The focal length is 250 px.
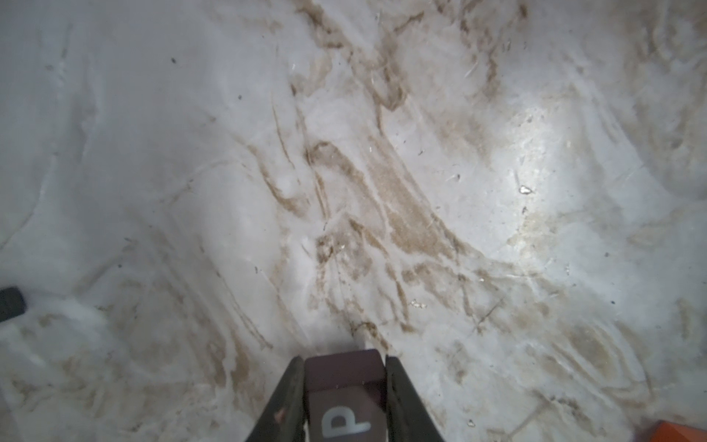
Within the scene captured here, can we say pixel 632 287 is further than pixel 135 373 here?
No

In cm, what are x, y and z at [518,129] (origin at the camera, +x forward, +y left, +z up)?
(9.3, -6.3, 3.5)

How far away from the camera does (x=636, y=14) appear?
0.08m

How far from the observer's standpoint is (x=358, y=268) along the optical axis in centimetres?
10.7

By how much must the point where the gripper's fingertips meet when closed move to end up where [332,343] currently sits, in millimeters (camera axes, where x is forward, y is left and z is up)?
(20, 8, 1)

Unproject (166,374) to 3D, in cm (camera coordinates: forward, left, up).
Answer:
(12.5, 9.3, -6.8)

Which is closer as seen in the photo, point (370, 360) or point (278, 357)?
point (370, 360)

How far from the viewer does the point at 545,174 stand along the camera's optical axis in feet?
0.31

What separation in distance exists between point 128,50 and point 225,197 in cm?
6.2

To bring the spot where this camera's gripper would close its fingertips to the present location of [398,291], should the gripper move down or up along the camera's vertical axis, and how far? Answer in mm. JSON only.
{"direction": "up", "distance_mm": 25}

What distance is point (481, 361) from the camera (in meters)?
0.11

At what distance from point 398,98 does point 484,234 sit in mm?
61

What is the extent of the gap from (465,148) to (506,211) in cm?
2.9

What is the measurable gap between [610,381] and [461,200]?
4.12 inches

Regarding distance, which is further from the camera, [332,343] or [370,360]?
[332,343]

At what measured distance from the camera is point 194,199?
106 mm

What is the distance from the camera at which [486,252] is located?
0.10m

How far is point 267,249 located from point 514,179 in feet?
0.34

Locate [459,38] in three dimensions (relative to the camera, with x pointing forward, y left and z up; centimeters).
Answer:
(8.8, -3.9, 6.4)

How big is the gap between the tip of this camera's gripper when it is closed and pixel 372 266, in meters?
0.04

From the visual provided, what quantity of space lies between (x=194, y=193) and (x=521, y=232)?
137 millimetres

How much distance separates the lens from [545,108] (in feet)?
0.30

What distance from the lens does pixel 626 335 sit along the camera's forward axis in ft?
0.35

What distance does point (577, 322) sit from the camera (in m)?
0.11

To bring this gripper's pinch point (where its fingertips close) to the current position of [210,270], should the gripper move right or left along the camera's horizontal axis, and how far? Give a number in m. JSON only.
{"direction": "left", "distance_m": 0.063}
